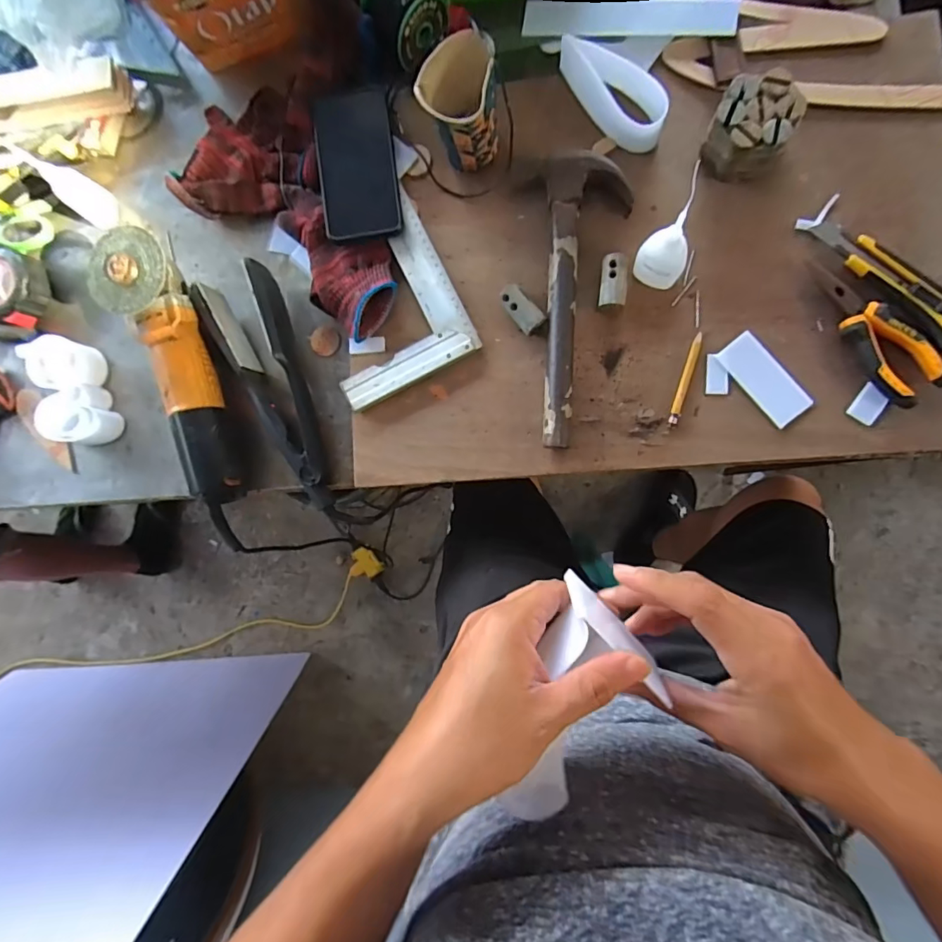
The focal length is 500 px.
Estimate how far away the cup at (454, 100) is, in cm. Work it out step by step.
Edges: (462, 29), (465, 172)
True size parallel to the image plane ≈ 13.9 cm
Apparent size = sqrt((465 - 462)^2 + (172 - 29)^2) = 143 px
Distance from the camera = focal length * true size / apparent size = 500 * 13.9 / 143 = 48.6 cm
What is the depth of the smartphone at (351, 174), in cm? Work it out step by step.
Edges: (347, 91), (366, 239)
True size parallel to the image plane ≈ 15.8 cm
Apparent size = sqrt((366 - 347)^2 + (239 - 91)^2) = 149 px
Distance from the camera = focal length * true size / apparent size = 500 * 15.8 / 149 = 53.0 cm
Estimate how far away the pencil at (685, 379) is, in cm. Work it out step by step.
Edges: (700, 332), (670, 427)
True size parallel to the image plane ≈ 9.8 cm
Apparent size = sqrt((700 - 670)^2 + (427 - 332)^2) = 100 px
Distance from the camera = focal length * true size / apparent size = 500 * 9.8 / 100 = 49.0 cm
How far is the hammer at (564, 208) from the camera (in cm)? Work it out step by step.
Edges: (532, 159), (566, 447)
True size parallel to the image plane ≈ 28.7 cm
Apparent size = sqrt((566 - 532)^2 + (447 - 159)^2) = 290 px
Distance from the camera = focal length * true size / apparent size = 500 * 28.7 / 290 = 49.5 cm
